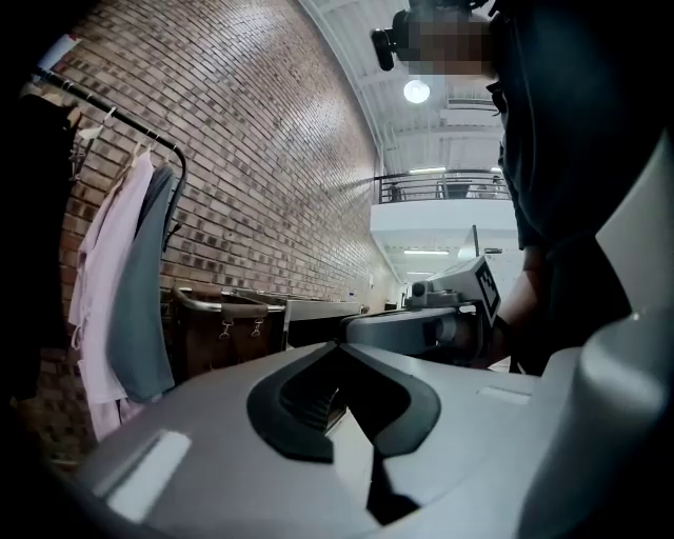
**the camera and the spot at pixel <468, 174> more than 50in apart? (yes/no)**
yes

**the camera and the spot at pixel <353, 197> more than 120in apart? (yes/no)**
no

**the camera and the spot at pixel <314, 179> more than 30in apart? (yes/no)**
yes

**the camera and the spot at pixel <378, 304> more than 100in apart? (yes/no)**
yes

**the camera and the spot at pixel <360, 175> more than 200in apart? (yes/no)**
no

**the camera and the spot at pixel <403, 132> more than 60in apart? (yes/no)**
yes

